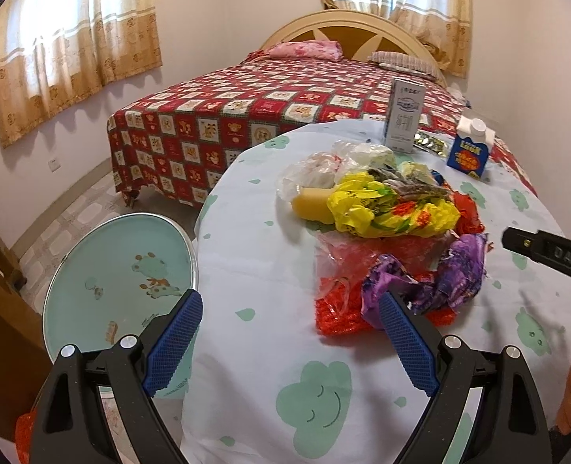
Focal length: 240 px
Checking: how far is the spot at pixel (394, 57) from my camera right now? 148.2 cm.
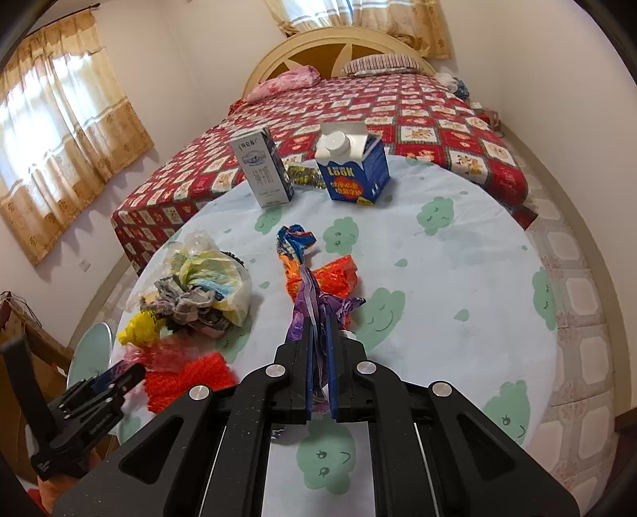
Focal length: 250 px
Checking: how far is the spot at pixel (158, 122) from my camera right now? 179.7 cm.
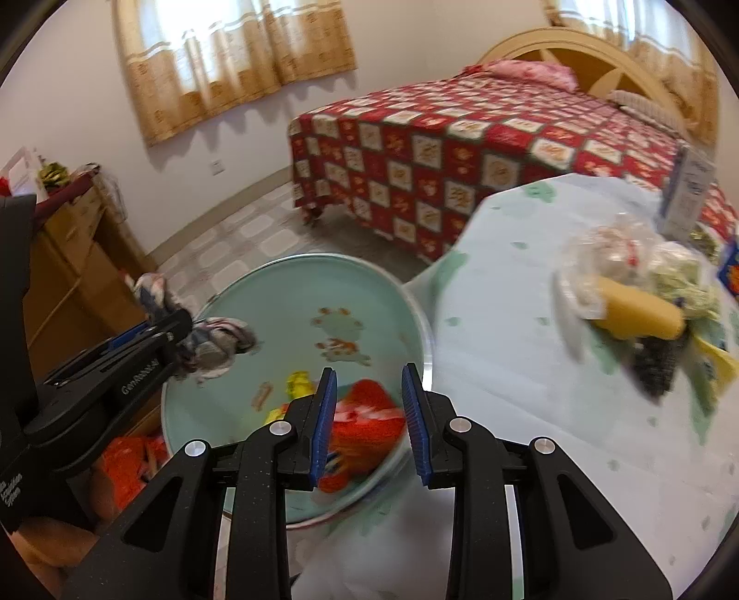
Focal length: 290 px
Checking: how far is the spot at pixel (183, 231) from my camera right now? 151.7 cm.
